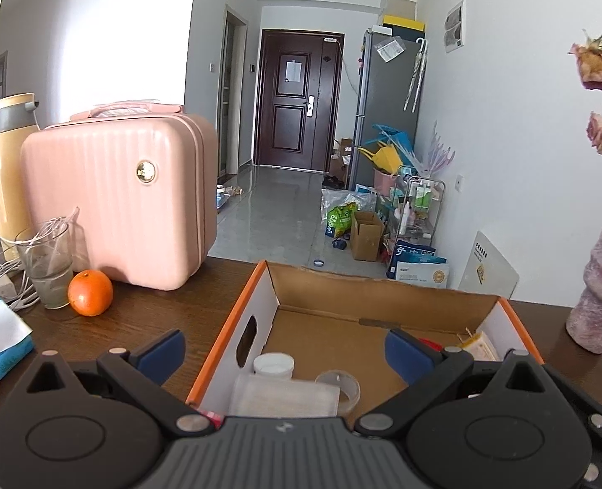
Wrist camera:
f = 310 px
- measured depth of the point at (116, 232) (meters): 0.361
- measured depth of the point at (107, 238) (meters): 0.367
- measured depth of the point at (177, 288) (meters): 0.425
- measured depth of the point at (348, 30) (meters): 3.634
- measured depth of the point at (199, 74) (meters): 2.450
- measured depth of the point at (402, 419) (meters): 0.059
